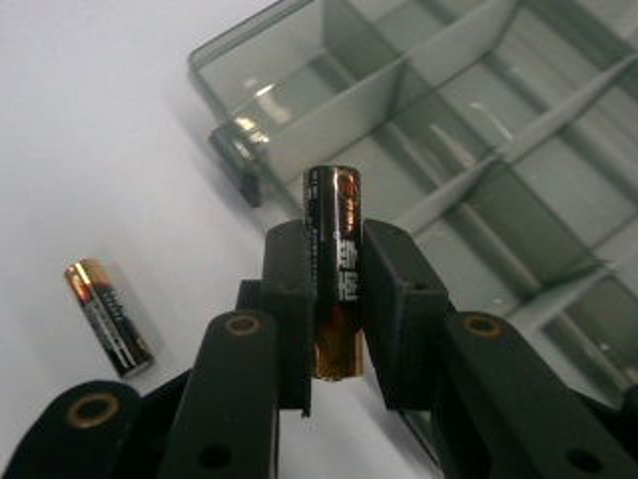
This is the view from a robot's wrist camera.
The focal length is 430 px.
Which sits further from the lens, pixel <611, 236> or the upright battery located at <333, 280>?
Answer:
pixel <611, 236>
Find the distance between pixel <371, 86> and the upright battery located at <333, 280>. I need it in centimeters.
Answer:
9.3
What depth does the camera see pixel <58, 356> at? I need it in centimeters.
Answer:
16.8
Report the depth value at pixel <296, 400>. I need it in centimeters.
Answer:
7.5
